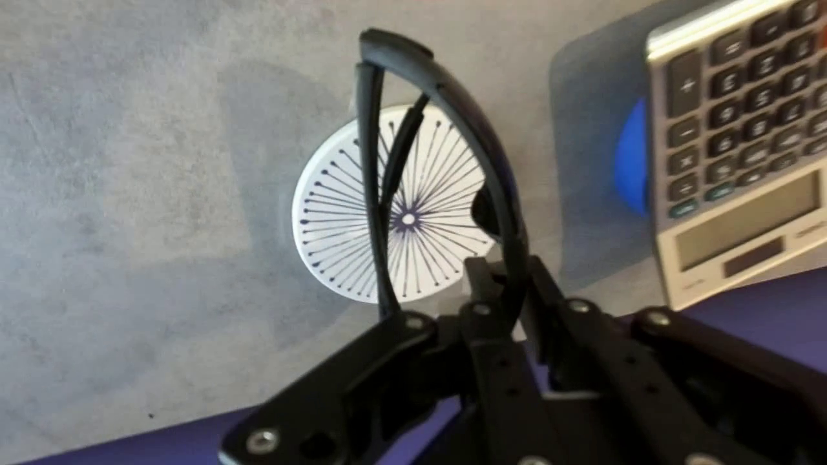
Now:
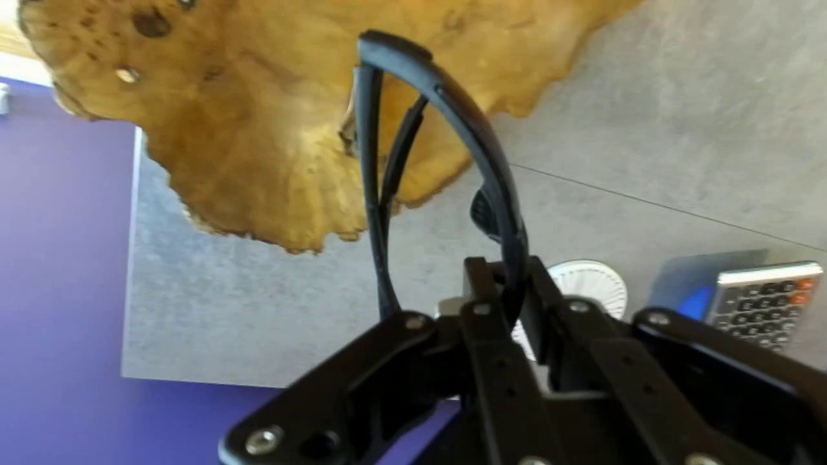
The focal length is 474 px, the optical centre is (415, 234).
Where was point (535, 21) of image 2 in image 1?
out of view
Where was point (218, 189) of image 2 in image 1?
out of view
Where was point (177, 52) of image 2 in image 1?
out of view
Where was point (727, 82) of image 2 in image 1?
out of view
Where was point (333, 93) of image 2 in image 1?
out of view
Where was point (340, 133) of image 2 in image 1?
out of view
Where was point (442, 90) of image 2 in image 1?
moved
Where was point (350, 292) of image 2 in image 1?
out of view
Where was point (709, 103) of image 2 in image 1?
out of view
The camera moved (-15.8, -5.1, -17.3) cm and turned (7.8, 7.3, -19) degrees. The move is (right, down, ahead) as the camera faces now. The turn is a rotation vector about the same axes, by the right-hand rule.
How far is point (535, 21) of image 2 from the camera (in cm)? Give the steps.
Match in image 1: out of view, so can't triangulate
Depth ≈ 23.4 cm
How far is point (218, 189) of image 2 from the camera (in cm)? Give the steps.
Match in image 1: out of view, so can't triangulate
Depth ≈ 22.5 cm
